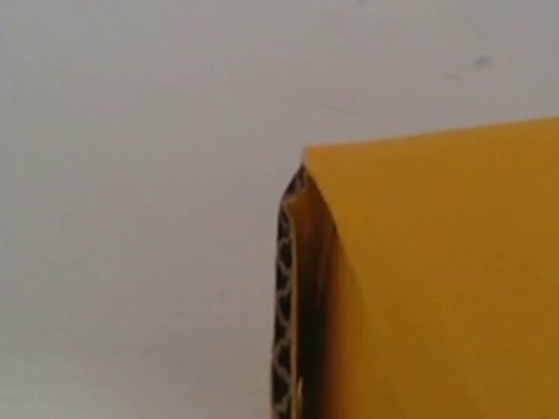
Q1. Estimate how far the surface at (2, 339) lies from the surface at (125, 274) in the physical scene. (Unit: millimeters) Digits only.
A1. 33

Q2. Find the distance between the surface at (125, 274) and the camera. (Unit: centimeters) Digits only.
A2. 18.1

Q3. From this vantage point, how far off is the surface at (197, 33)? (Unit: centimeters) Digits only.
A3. 20.0

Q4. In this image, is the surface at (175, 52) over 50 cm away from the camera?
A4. no

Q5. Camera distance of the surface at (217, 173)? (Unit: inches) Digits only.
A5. 7.5

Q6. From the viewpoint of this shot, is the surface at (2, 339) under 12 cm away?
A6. no

